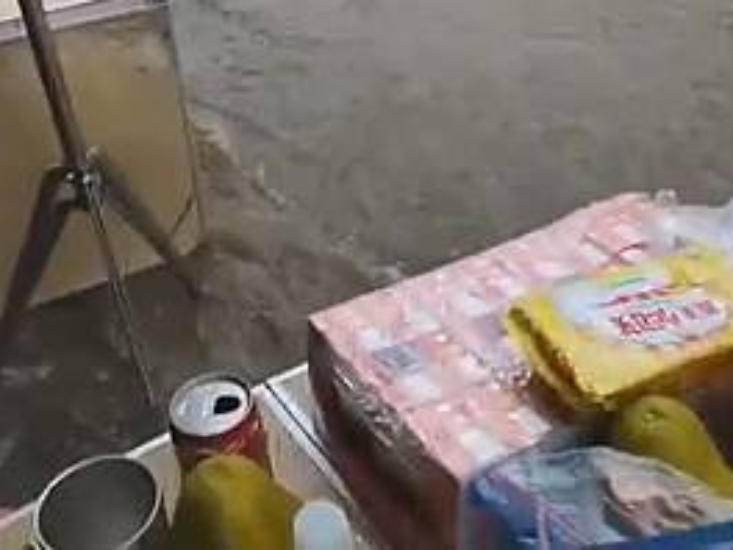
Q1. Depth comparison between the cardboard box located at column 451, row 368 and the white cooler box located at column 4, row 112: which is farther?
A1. The white cooler box.

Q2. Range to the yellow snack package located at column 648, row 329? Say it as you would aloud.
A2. One hundred eighty-five centimetres.

